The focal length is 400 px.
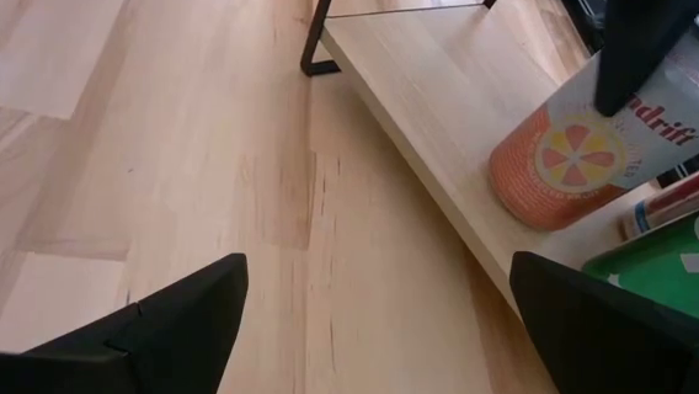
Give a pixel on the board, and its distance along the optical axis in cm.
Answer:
[448,97], 28.5 cm

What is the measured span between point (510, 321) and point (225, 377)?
0.588ft

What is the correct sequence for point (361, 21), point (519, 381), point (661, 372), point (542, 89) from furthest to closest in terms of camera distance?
1. point (542, 89)
2. point (361, 21)
3. point (519, 381)
4. point (661, 372)

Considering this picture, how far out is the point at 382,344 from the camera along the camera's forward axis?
0.22 meters

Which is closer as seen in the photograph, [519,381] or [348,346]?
[348,346]

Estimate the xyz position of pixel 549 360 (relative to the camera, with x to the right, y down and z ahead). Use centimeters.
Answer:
(4.5, 3.7, 9.0)

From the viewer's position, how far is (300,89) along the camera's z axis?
0.980ft

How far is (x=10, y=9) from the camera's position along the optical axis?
240 mm

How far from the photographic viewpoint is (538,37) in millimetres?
496

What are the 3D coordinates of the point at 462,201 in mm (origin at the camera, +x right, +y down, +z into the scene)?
(67, 3, 237)

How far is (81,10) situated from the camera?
0.853 ft

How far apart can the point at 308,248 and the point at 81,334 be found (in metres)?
0.17

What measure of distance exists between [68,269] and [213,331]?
0.14 metres

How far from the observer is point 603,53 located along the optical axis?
6.64 inches

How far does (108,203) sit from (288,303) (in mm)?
106

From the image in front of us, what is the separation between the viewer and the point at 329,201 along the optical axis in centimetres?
25.6

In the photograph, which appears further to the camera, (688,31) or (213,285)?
(688,31)

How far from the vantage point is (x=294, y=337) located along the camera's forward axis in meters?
0.20
